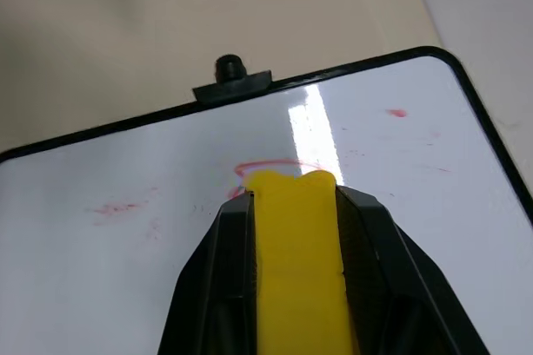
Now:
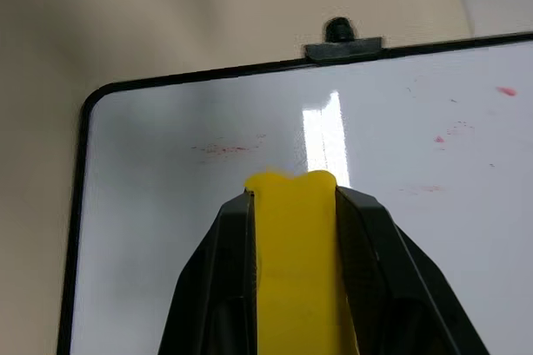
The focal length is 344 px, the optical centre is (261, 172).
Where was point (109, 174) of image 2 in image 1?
[19, 241]
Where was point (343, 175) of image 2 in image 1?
hidden
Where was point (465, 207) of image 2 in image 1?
hidden
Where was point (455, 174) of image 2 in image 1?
hidden
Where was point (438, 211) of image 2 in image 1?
hidden
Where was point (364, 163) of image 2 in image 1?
hidden
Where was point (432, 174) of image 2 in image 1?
hidden
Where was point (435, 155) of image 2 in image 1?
hidden
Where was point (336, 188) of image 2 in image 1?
on the gripper
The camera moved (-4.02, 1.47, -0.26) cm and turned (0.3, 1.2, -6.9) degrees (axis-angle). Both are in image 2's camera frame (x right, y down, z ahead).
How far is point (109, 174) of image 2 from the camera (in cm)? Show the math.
Match in image 1: (19, 241)
Lens distortion: small
Without the rotation = (19, 241) rotated by (-0.3, -1.2, 6.9) degrees = (1, 213)
Disparity in x = 1 - 109 = -108 px
Pixels from centre = 1 - 261 = -260 px
Depth = (focal length * move right - pixels from centre * move ahead) / disparity = (344 * (-4.02) - (-260) * (-0.26)) / (-108) = (-1382.88 - 67.6) / (-108) = -1450.48 / (-108) = 13.4 cm
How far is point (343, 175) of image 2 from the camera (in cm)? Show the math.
Match in image 1: hidden, so can't triangulate
Depth by eye ~ 12.8 cm
